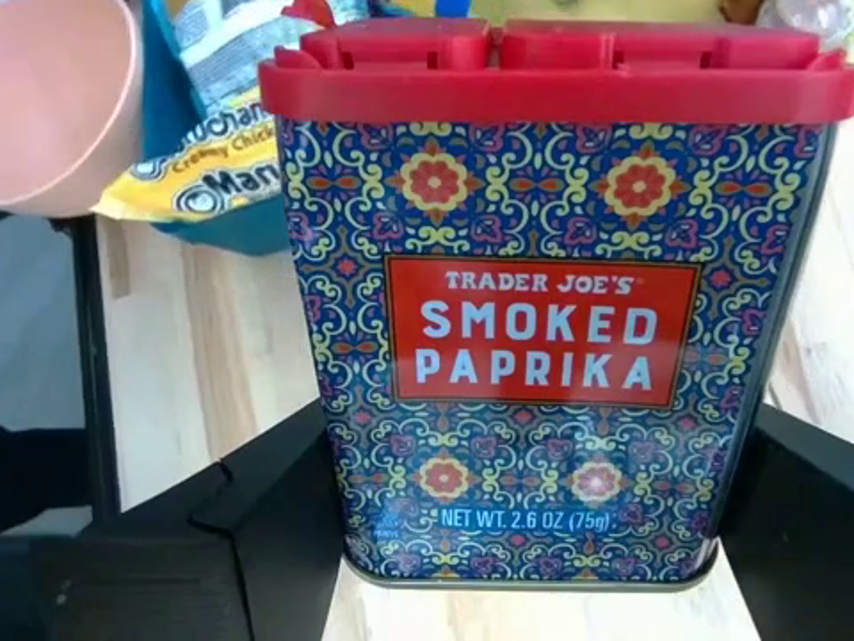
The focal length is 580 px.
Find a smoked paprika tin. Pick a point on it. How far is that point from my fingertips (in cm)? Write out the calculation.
Where the fingertips would meet: pixel (537, 413), depth ≈ 10.9 cm
Smoked paprika tin: pixel (552, 175), depth ≈ 6.0 cm
Ahead = object depth − fingertip depth = 6.0 − 10.9 = -4.9 cm
Right of the fingertips ≈ -0.3 cm
Down from the fingertips ≈ -3.3 cm
Straight-line distance = √(ahead² + right² + down²) = √((-4.9)² + (-0.3)² + (-3.3)²) = 5.9 cm
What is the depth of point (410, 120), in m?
0.06
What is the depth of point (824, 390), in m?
0.27
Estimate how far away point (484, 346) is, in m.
0.07
